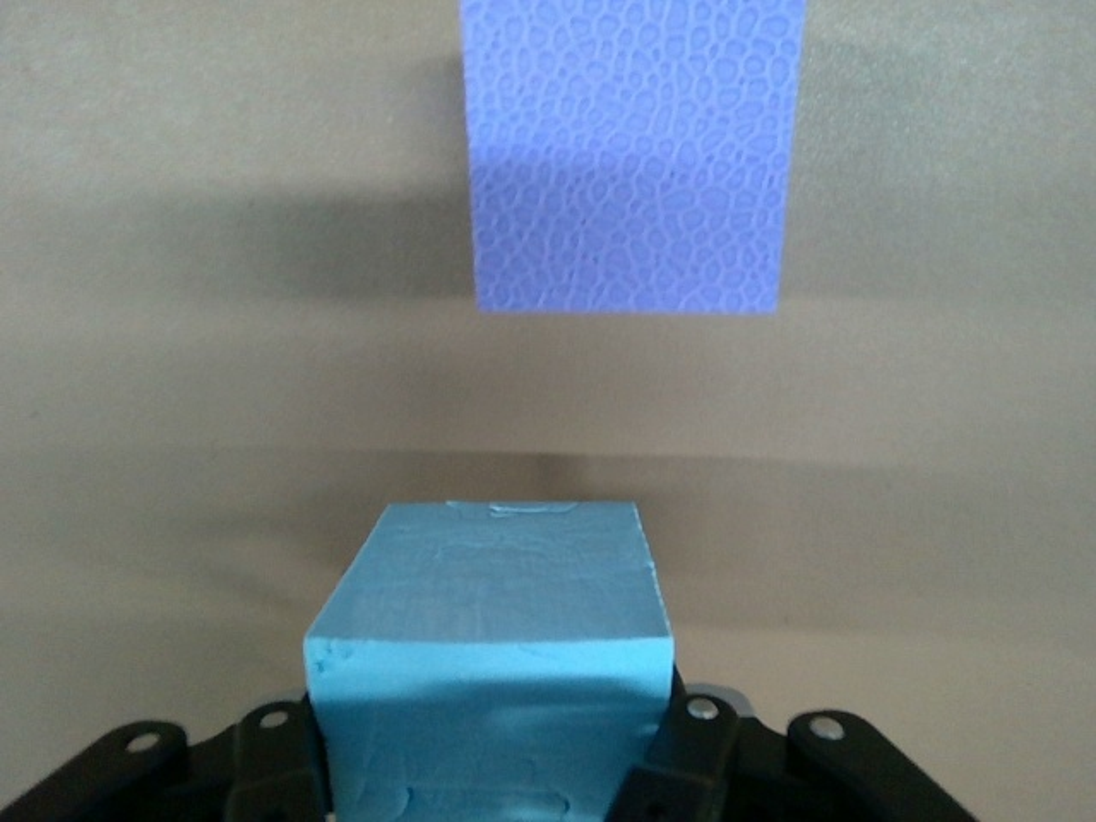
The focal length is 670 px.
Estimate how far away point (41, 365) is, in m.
0.208
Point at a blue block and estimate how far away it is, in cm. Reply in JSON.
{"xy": [488, 651], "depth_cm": 11.5}
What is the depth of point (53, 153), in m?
0.185
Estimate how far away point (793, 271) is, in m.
0.176
